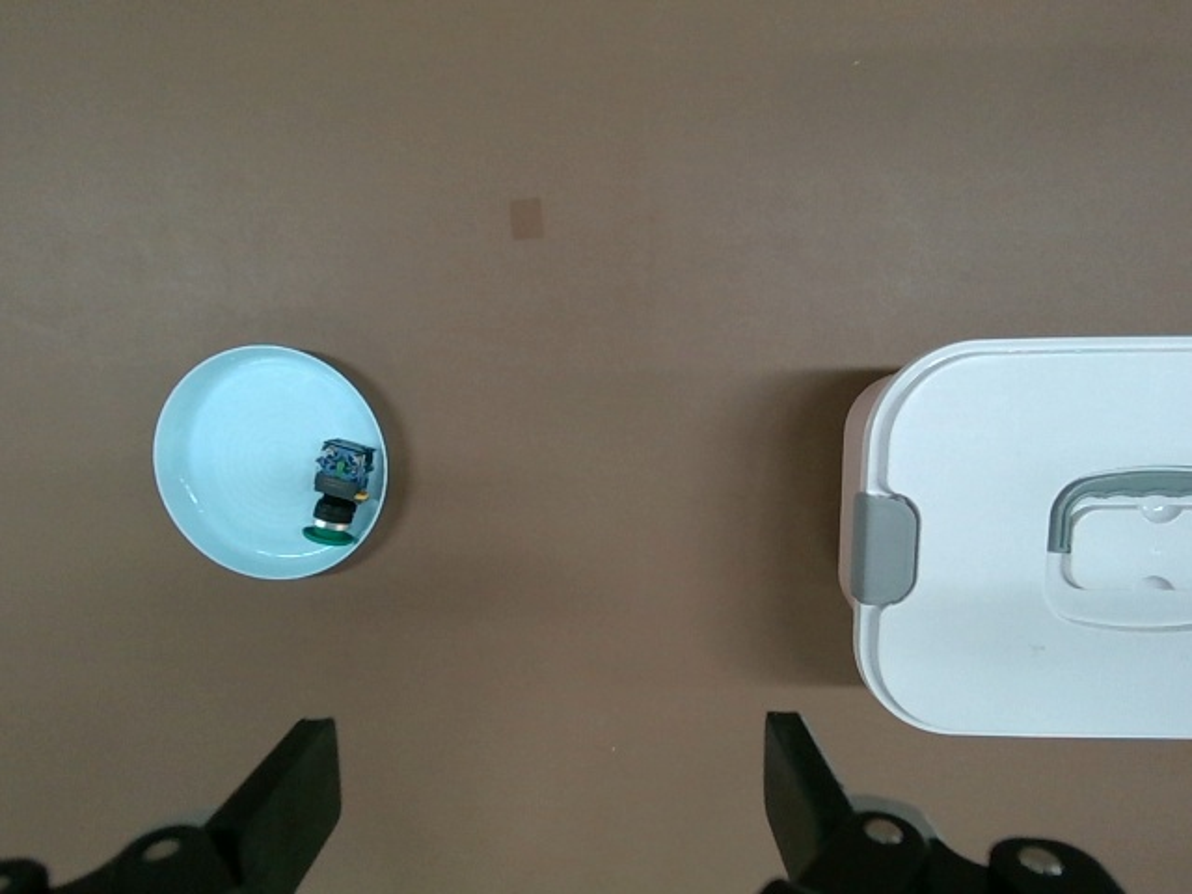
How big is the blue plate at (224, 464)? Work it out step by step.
True size ≈ 18.7 cm
Opposite edges: (270, 345), (270, 580)
Size in the image = 580 − 345 = 235 px
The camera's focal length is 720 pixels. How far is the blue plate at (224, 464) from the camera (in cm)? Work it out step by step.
Distance from the camera = focal length × true size ÷ size in the image = 720 × 18.7 ÷ 235 = 57.3 cm
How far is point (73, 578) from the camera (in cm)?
60.1
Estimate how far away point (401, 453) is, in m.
0.574
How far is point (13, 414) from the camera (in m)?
0.582
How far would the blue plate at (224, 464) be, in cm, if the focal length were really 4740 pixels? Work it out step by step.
Distance from the camera = focal length × true size ÷ size in the image = 4740 × 18.7 ÷ 235 = 377.2 cm
